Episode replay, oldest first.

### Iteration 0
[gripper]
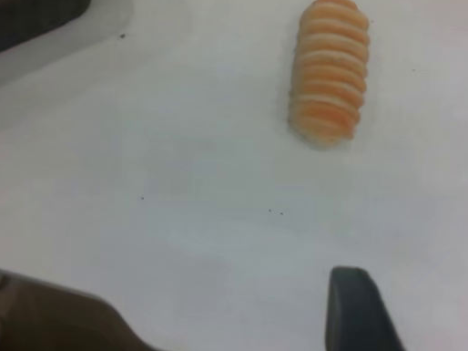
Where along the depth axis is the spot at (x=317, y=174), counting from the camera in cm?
Approximately 46.9 cm

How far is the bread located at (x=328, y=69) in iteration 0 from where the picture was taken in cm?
Approximately 46.4 cm


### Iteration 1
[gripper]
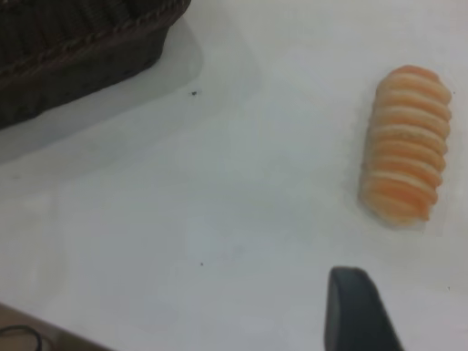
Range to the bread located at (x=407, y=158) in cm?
Approximately 44.1 cm

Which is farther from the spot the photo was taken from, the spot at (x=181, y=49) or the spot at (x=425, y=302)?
The spot at (x=181, y=49)

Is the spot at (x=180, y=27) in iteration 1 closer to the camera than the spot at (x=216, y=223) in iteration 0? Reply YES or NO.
NO

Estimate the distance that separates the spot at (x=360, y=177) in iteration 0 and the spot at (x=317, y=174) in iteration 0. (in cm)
Approximately 3.6 cm


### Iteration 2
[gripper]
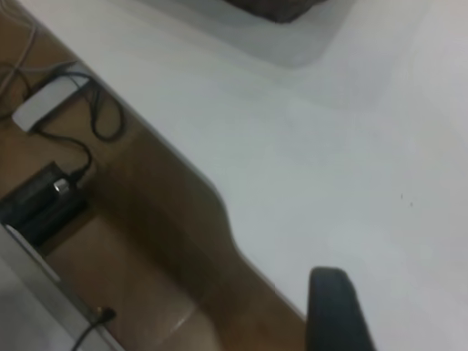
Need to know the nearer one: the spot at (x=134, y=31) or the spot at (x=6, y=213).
The spot at (x=134, y=31)

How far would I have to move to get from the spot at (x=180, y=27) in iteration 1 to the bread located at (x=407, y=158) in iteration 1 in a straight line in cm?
Approximately 26.5 cm

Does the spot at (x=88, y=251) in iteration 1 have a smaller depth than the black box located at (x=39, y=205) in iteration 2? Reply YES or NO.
YES

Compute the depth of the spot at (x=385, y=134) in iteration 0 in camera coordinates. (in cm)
Approximately 48.8 cm

